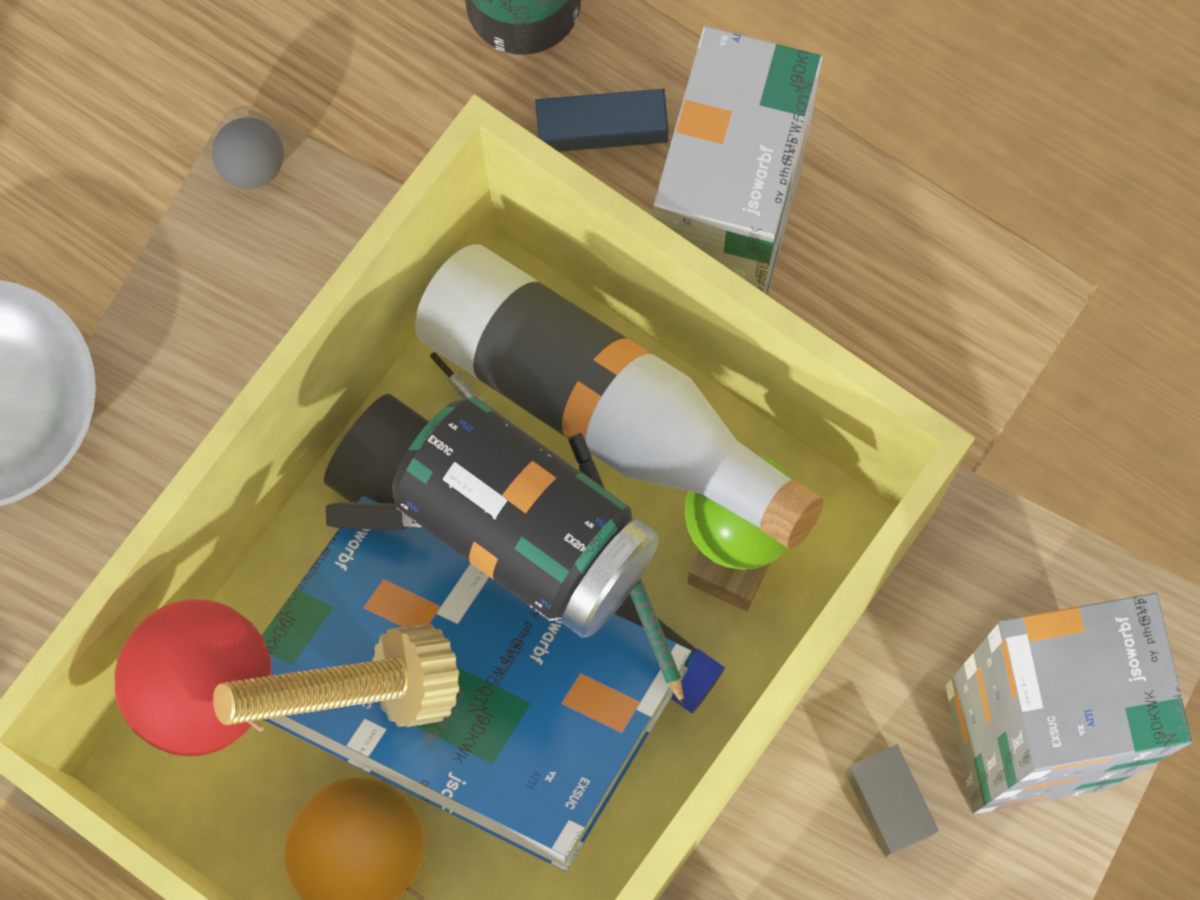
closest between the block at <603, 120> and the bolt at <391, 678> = bolt
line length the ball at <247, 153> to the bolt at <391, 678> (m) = 0.34
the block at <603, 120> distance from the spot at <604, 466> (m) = 0.20
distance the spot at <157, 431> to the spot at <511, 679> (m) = 0.27
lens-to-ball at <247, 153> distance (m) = 1.39
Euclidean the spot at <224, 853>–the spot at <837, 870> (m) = 0.32
